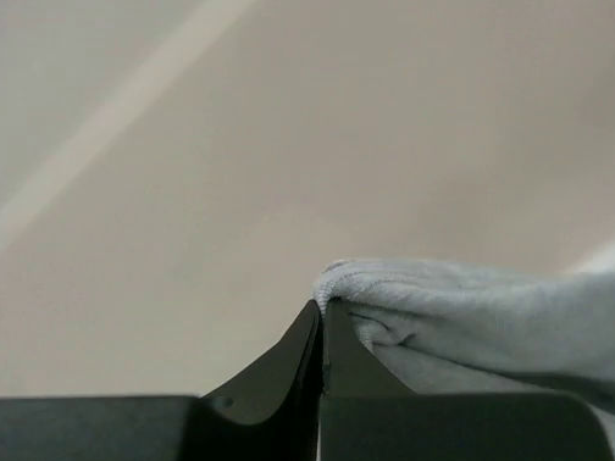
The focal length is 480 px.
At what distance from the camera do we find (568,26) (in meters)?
0.387

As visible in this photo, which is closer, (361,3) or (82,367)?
(361,3)

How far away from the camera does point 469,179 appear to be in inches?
17.82

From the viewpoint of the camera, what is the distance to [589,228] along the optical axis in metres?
0.496

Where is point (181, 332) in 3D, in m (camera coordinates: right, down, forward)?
(-0.121, 0.099, 0.469)

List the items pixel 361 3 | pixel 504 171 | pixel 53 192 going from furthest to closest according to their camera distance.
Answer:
1. pixel 504 171
2. pixel 53 192
3. pixel 361 3

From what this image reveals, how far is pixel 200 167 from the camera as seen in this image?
15.74 inches

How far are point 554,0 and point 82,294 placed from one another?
18.42 inches

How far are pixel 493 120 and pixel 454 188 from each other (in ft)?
0.233

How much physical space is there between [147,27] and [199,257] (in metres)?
0.189

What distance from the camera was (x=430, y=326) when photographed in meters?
0.159

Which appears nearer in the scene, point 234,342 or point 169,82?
point 169,82

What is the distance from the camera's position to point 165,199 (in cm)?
40.7

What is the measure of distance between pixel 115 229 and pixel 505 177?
0.362m

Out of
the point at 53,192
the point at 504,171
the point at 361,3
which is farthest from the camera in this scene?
the point at 504,171

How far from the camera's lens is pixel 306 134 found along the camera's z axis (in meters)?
0.402

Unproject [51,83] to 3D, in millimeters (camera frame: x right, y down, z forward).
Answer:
(-187, -108, 367)

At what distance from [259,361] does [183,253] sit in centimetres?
34.9

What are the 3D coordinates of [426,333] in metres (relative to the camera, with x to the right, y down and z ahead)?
(0.040, 0.035, 0.160)

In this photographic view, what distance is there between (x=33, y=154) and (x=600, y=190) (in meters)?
0.519

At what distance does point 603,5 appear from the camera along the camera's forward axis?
14.39 inches

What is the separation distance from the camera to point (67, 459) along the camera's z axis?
3.2cm
